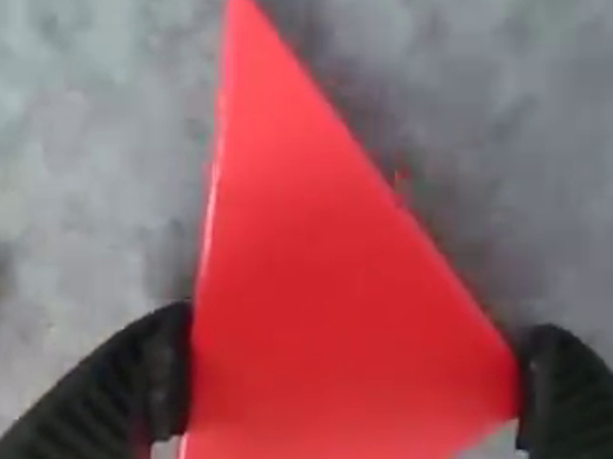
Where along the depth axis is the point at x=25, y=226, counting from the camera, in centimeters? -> 11.3 centimeters
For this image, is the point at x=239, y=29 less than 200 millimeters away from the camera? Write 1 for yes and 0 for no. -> 1
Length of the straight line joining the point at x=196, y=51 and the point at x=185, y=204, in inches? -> 0.8 inches
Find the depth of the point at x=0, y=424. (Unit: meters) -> 0.123 meters
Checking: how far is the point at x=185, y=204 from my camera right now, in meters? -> 0.111 meters
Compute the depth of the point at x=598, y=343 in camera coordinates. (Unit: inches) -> 4.7 inches
